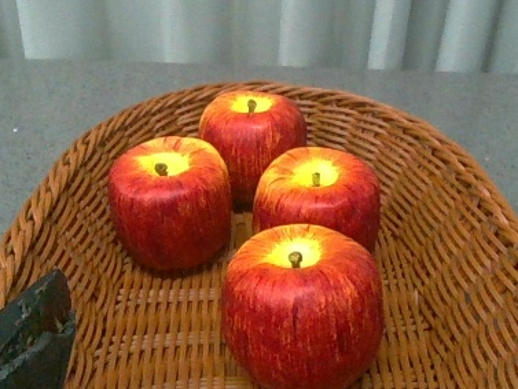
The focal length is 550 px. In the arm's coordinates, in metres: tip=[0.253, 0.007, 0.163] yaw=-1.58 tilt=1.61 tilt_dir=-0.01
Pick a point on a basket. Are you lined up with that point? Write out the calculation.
Basket: pixel (448, 237)
Where the gripper would land, going straight down: below the image
Error right in the image ≈ 0.106 m
Error up in the image ≈ 0.161 m
Image right, in the arm's axes = (cos(yaw), sin(yaw)) = (cos(-1.58), sin(-1.58)) = (-0.009, -1.000)
Image up, in the arm's axes = (-sin(yaw), cos(yaw)) = (1.000, -0.009)
Move = error right × image right + error up × image up = 0.106 × (-0.009, -1.000) + 0.161 × (1.000, -0.009) = (0.160, -0.107) m
New position = tip + move = (0.253, 0.007) + (0.160, -0.107) = (0.413, -0.100) m
Length of the move = √(0.160² + (-0.107)²) = 0.192 m
Lined up (within 0.02 m)? 0.192 ≥ 0.02, so no
